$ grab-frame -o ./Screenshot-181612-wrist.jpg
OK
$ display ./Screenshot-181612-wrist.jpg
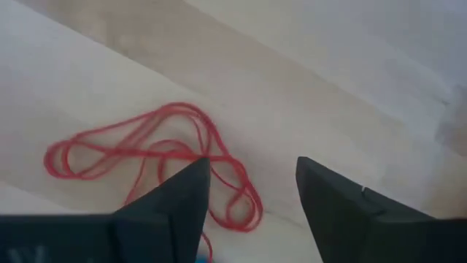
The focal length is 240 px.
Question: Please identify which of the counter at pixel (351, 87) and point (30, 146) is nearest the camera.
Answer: point (30, 146)

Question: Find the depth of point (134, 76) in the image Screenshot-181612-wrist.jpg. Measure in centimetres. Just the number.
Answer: 14.2

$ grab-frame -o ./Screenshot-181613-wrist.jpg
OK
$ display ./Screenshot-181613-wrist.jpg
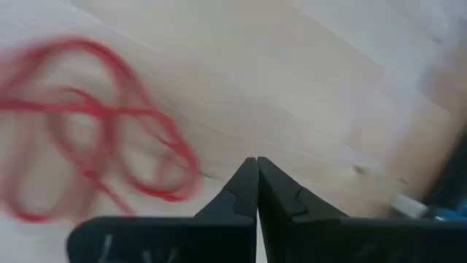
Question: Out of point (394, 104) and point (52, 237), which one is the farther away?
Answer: point (394, 104)

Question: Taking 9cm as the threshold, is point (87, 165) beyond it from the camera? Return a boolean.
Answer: True

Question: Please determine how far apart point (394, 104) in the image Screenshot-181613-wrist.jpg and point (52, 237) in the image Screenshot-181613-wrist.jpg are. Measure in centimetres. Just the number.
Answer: 19.9

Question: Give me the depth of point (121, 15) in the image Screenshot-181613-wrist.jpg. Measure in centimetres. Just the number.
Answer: 10.1

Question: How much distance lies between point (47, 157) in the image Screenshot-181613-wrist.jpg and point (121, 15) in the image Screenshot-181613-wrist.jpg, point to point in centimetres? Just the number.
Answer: 7.2

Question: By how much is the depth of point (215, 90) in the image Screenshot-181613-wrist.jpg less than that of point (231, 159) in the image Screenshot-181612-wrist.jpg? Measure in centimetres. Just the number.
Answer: 3.1

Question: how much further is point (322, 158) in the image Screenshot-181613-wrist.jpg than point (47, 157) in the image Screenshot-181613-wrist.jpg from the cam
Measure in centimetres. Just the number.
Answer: 3.1

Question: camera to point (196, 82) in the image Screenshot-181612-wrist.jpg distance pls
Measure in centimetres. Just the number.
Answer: 14.6

